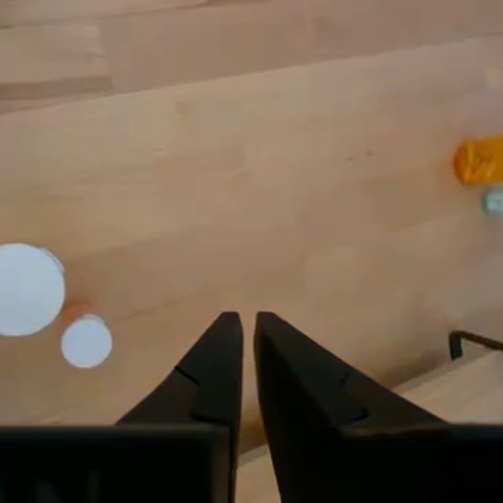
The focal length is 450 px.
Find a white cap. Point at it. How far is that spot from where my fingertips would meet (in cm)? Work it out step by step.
Where the fingertips would meet: pixel (243, 334), depth ≈ 11.0 cm
White cap: pixel (16, 277), depth ≈ 21.9 cm
Ahead = object depth - fingertip depth = 21.9 - 11.0 = 10.9 cm
Right of the fingertips ≈ -10.0 cm
Down from the fingertips ≈ -0.8 cm
Straight-line distance = sqrt(ahead^2 + right^2 + down^2) = sqrt(10.9^2 + (-10.0)^2 + (-0.8)^2) = 14.8 cm
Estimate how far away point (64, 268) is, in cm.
29.2
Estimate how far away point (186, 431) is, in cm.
3.6
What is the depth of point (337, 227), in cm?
35.4
